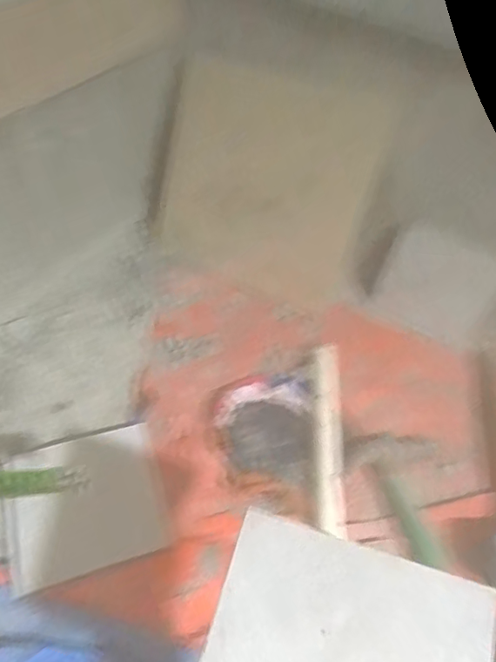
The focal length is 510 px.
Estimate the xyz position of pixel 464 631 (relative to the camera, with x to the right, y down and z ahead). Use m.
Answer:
(0.115, 0.160, 0.271)

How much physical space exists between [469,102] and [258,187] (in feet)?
0.927

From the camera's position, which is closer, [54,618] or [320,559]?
[320,559]

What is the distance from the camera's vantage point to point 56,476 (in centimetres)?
44.2

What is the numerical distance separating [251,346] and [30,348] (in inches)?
11.67

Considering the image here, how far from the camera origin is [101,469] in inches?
22.27

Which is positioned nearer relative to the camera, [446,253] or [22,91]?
[22,91]

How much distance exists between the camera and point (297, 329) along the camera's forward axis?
0.724 metres

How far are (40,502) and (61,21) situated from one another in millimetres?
480

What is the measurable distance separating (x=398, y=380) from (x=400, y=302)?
11.5 centimetres

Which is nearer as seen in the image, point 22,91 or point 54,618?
point 54,618

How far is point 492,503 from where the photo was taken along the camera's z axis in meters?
0.573

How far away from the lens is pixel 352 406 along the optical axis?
65.7 cm

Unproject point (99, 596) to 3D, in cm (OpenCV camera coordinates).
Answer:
(-14.2, 25.4, 48.7)

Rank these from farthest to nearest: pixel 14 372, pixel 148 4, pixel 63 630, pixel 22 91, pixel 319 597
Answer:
pixel 14 372 > pixel 148 4 > pixel 22 91 > pixel 63 630 > pixel 319 597

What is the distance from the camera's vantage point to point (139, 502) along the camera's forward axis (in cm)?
55.0

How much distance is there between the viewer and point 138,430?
596 millimetres

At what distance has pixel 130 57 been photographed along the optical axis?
2.063 feet

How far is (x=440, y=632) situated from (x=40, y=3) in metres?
0.573

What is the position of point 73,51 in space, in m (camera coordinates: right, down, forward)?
(-0.184, -0.293, 0.535)

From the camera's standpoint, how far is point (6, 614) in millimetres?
471

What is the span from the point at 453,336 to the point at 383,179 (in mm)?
244

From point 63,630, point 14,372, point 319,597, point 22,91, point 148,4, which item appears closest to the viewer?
point 319,597
